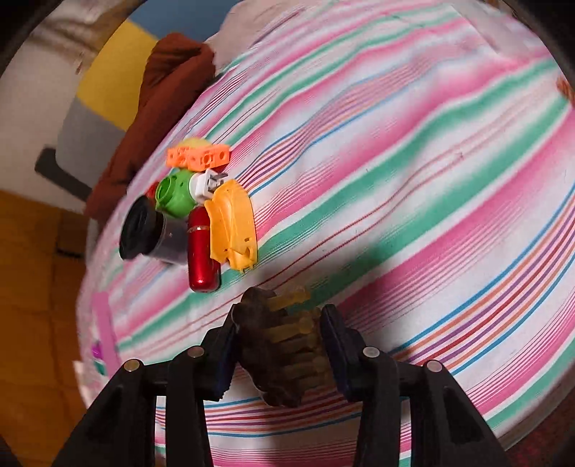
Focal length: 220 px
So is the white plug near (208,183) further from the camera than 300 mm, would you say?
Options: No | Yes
No
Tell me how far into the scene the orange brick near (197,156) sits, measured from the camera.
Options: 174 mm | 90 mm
174 mm
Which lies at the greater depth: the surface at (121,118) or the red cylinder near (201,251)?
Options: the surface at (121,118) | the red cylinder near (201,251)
the surface at (121,118)
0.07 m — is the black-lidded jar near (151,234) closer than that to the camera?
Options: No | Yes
No
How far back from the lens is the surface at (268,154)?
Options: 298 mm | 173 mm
173 mm
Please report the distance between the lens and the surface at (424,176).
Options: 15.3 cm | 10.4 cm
10.4 cm
